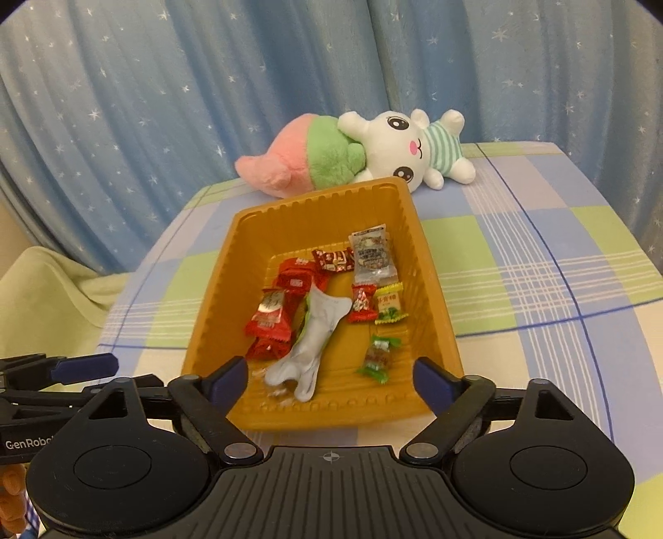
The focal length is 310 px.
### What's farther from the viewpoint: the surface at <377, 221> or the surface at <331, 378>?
The surface at <377, 221>.

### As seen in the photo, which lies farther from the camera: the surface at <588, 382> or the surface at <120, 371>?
The surface at <120, 371>.

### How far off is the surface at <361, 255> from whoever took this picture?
~330 mm.

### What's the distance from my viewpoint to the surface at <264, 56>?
~504 mm.

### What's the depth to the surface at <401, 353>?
~265 mm.

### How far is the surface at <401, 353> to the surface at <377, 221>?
~169 mm.

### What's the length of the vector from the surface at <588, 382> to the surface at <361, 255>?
~262 mm.

